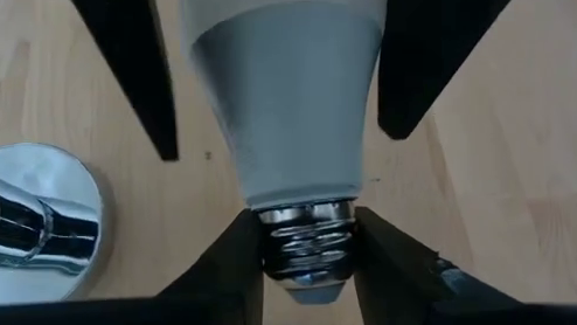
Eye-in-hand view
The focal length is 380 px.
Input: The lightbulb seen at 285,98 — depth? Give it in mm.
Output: 87
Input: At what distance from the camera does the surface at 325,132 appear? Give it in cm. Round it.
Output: 9
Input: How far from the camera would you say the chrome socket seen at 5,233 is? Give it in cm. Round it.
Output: 17
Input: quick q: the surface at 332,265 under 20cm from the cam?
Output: yes
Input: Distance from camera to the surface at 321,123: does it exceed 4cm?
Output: yes
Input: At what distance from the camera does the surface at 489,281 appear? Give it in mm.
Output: 214
